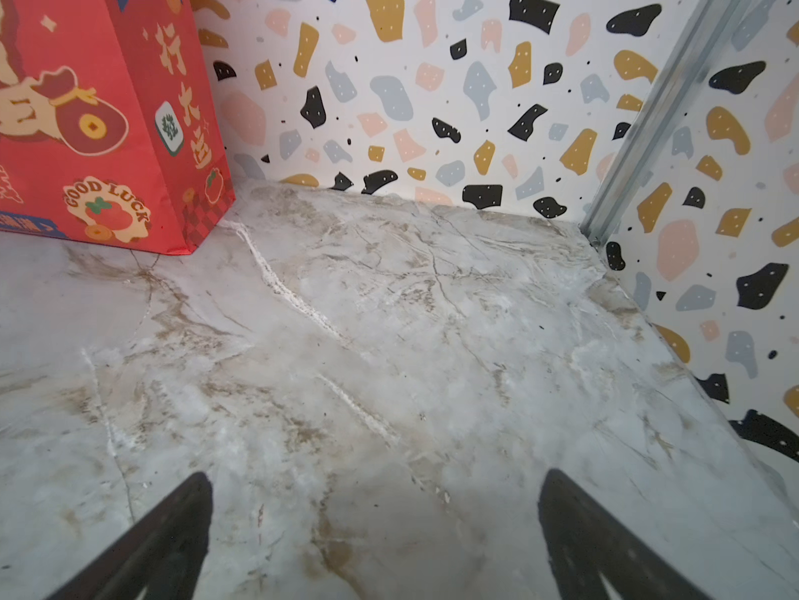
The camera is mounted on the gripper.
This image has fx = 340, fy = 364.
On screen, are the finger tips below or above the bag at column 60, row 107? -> below
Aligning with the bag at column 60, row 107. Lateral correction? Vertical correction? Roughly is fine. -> left by 22 cm / up by 9 cm
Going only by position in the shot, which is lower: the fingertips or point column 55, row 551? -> point column 55, row 551
